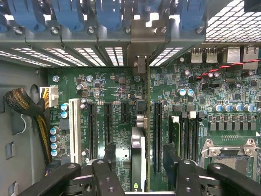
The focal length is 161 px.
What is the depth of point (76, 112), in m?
0.188
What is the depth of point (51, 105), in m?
0.179
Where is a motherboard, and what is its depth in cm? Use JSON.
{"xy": [110, 94], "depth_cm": 20.1}
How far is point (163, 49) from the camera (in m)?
0.111
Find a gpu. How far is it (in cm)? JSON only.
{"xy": [138, 159], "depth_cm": 13.3}
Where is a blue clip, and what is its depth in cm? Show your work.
Pixel: (109, 14)
Edges: (97, 16), (121, 14)
Apparent size = √((121 - 97)² + (16 - 14)²) = 24 px
Physical size ≈ 1.2 cm
Distance from the camera = focal length · physical size / apparent size = 161 · 1.2 / 24 = 8.0 cm
